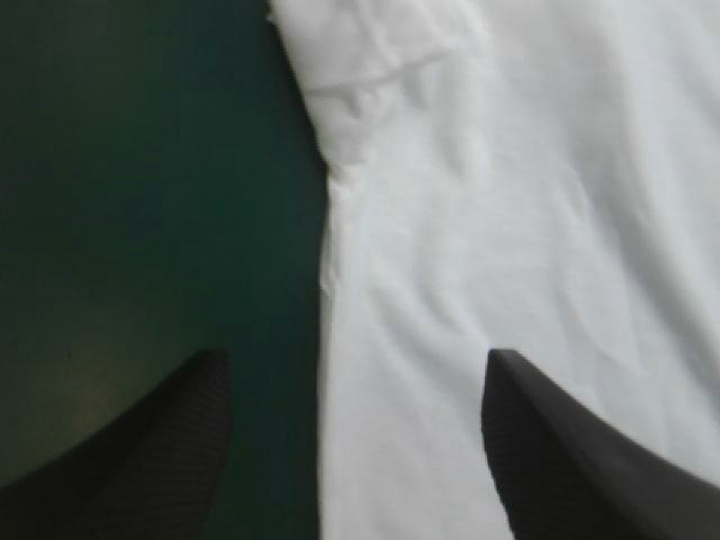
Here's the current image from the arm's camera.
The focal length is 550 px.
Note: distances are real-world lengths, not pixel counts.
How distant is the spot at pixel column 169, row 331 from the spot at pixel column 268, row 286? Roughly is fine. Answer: 4 centimeters
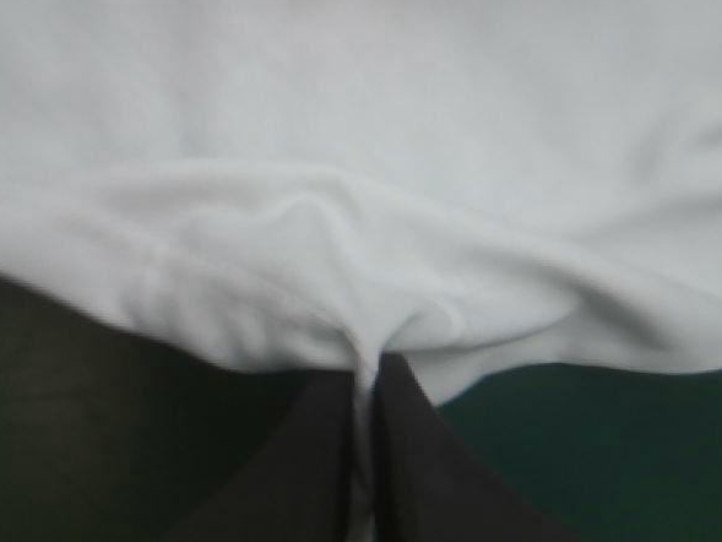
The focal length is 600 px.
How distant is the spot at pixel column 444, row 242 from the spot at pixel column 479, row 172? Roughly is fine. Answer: 2 centimeters
